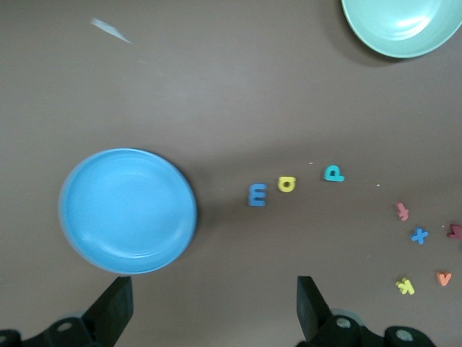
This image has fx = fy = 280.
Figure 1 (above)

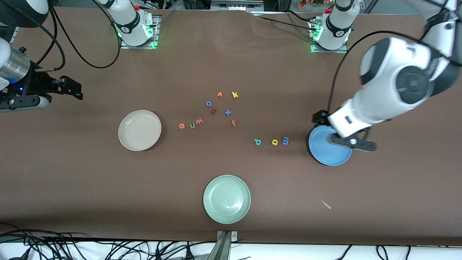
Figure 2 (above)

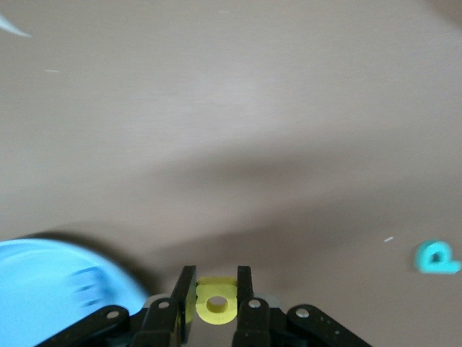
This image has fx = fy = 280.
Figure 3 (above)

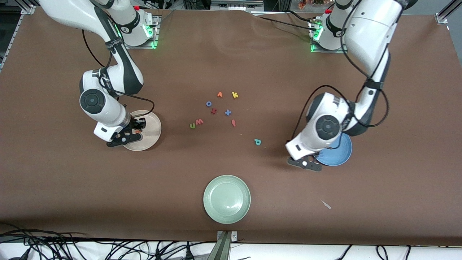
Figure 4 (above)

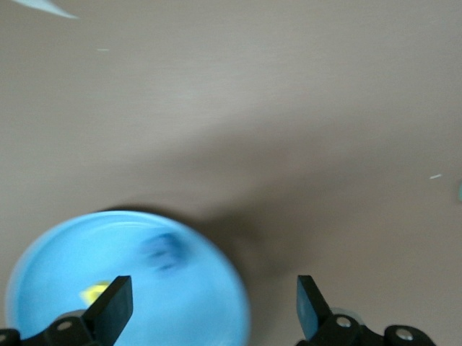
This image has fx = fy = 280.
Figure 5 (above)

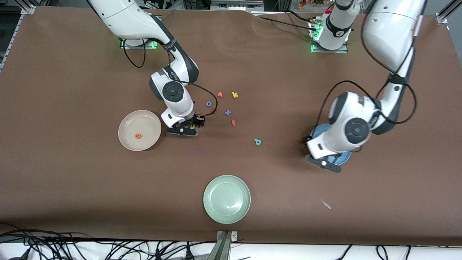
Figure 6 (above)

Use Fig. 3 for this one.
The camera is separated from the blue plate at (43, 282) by 231 mm.
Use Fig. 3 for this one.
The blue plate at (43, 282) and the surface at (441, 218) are 333 mm apart.
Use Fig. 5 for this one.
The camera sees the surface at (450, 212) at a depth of 251 mm.
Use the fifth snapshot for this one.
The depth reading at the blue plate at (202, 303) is 254 mm.
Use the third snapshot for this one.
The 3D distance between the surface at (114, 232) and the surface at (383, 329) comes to 246 mm.
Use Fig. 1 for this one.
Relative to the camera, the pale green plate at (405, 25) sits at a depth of 414 mm.
